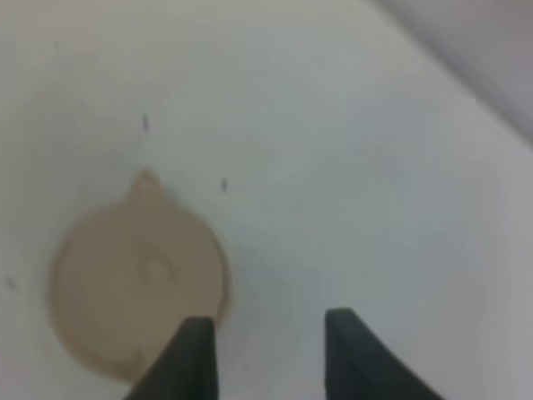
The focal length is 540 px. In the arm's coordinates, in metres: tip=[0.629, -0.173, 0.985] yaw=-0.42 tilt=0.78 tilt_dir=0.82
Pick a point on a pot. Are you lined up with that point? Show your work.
Pot: at (137, 275)
Where the gripper would land, going straight down: (134, 373)
Offset right in the image ~ -0.002 m
Offset up in the image ~ 0.057 m
Image right, in the arm's axes = (cos(yaw), sin(yaw)) = (cos(-0.42), sin(-0.42)) = (0.913, -0.408)
Image up, in the arm's axes = (-sin(yaw), cos(yaw)) = (0.408, 0.913)
Move = offset right * image right + offset up * image up = -0.002 * (0.913, -0.408) + 0.057 * (0.408, 0.913) = (0.021, 0.053) m
Target = tip + move = (0.629, -0.173) + (0.021, 0.053) = (0.650, -0.120) m
Length of the move = sqrt(0.021**2 + 0.053**2) = 0.057 m
Lined up (within 0.02 m)? 0.057 >= 0.02, so no
